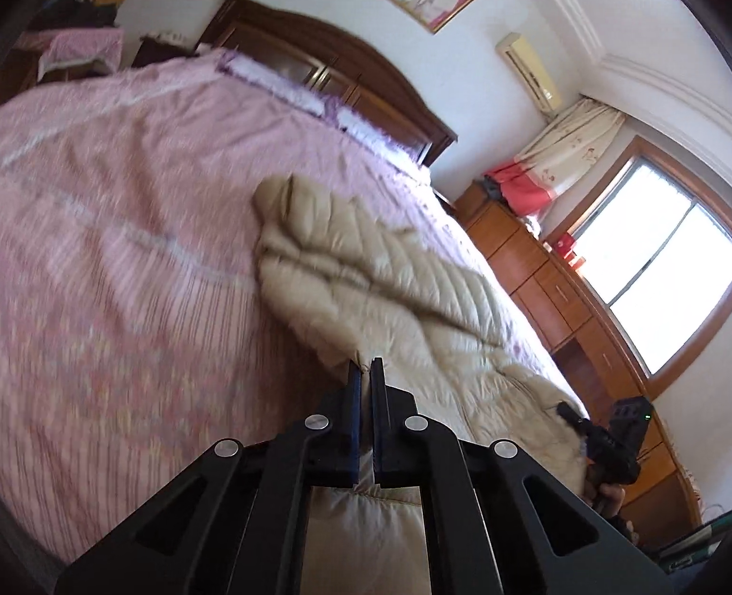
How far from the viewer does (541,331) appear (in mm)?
1630

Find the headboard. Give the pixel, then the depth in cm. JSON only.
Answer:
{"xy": [349, 83], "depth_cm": 157.5}

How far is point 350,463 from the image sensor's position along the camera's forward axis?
0.215 ft

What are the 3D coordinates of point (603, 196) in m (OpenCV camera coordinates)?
(2.082, -0.881, 1.784)

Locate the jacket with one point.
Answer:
[393, 288]

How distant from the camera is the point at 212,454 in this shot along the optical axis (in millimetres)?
60

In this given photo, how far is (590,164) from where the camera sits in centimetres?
177.2

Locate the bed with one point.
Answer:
(108,230)

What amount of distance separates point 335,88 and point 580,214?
219.8cm

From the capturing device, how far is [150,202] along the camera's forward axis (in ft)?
0.722

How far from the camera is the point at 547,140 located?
2.000 metres

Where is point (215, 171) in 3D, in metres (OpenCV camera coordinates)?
(-0.220, -0.184, 0.354)

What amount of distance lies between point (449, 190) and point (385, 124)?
3.094 ft

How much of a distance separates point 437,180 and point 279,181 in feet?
7.693

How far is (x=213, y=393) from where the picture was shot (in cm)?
16.4

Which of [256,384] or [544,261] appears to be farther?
[544,261]

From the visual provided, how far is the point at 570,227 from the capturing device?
1994mm

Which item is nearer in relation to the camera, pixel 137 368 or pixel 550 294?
pixel 137 368

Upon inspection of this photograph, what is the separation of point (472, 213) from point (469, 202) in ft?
0.458

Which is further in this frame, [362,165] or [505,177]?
[505,177]
